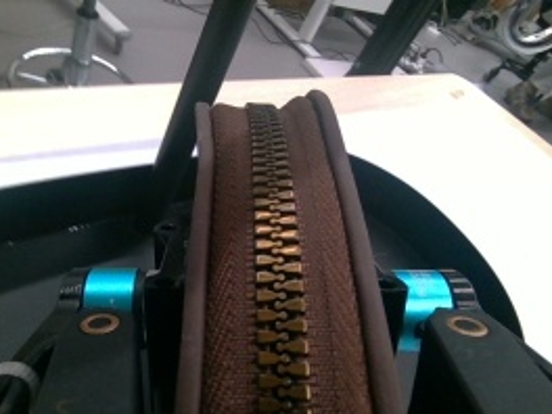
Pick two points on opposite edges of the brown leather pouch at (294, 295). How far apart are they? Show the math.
Real size: about 3.2 cm
Edge pixels: (187, 295), (379, 295)
Apparent size = 379 - 187 = 192 px
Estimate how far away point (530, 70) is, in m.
3.124
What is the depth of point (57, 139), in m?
0.236
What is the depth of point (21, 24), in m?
1.452
